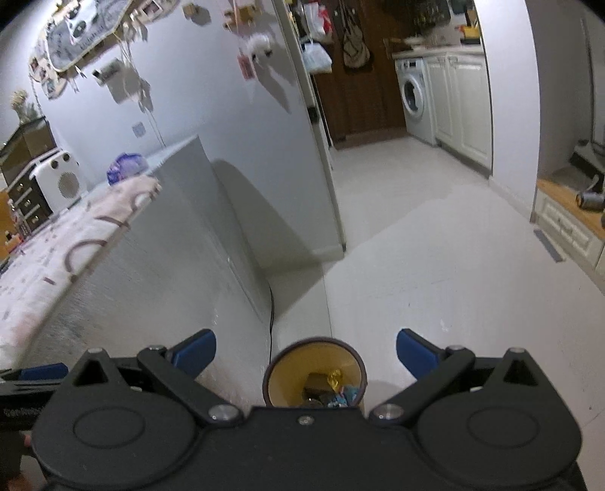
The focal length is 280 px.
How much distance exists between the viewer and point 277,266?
1.350 metres

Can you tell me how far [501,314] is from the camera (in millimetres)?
853

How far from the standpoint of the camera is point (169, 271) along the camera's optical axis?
1.781 feet

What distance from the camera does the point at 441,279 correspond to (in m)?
1.077

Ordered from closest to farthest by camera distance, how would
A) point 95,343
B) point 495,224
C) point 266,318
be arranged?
point 95,343, point 266,318, point 495,224

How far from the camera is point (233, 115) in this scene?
928 mm

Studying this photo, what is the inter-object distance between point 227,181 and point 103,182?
1.906 feet

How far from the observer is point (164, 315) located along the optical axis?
0.489 meters

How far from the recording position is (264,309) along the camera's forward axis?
3.547 ft

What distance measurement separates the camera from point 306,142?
102.0 centimetres

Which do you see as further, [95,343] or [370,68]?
[370,68]

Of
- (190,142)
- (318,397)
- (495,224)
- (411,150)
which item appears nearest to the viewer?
(318,397)

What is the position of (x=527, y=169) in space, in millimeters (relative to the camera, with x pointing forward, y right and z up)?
(1074, 1136, 486)

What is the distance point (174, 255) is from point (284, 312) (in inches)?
26.24

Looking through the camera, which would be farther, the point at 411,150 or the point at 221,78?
the point at 411,150

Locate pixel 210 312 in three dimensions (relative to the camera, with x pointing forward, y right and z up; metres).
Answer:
(0.674, -0.250, -0.127)

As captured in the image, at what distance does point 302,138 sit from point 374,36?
2380 millimetres

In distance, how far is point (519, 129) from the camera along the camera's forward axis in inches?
40.16

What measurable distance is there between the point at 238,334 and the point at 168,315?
325 mm

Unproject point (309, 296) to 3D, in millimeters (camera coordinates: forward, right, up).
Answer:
(1210, 1, -147)

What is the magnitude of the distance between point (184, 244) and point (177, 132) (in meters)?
0.612

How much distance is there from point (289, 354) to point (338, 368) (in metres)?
0.146

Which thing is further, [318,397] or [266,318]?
[266,318]
